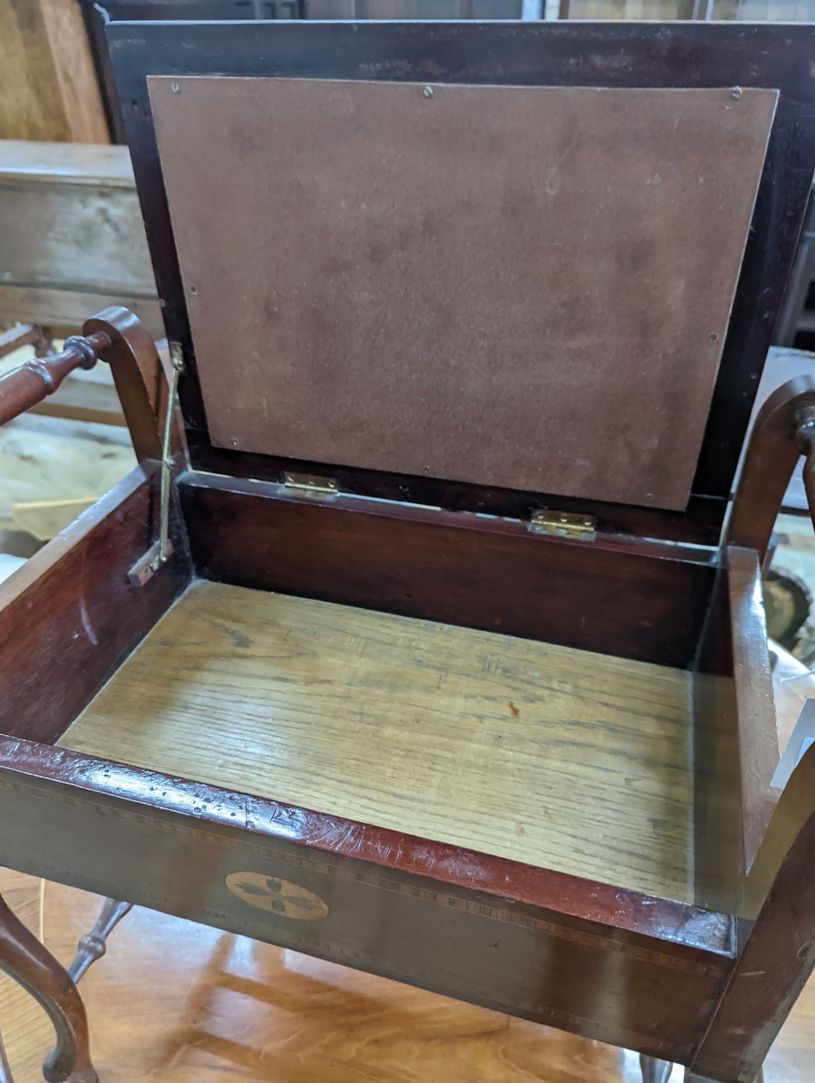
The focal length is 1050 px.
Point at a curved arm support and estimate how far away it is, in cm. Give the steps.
Pixel: (133, 376)
Edges: (114, 305), (158, 458)
Span in the image = √((158 − 114)² + (458 − 305)²) = 159 px
True span ≈ 13.0 cm
Distance = focal length × true span / span in the image = 1050 × 13.0 / 159 = 85.8 cm
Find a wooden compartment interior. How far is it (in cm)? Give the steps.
Pixel: (415, 732)
Edges: (120, 667), (692, 788)
Span in the image = √((692 − 120)² + (788 − 667)²) = 585 px
True span ≈ 45.0 cm
Distance = focal length × true span / span in the image = 1050 × 45.0 / 585 = 80.8 cm
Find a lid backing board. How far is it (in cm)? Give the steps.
Pixel: (464, 271)
Edges: (178, 245), (729, 301)
Span in the image = √((729 − 178)² + (301 − 245)²) = 554 px
True span ≈ 39.7 cm
Distance = focal length × true span / span in the image = 1050 × 39.7 / 554 = 75.2 cm
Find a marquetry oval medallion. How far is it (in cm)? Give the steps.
Pixel: (277, 896)
Edges: (227, 880), (327, 913)
Span in the image = √((327 − 227)² + (913 − 880)²) = 105 px
True span ≈ 6.4 cm
Distance = focal length × true span / span in the image = 1050 × 6.4 / 105 = 64.0 cm
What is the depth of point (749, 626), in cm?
71.7
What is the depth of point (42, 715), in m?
0.782
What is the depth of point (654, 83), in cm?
66.6
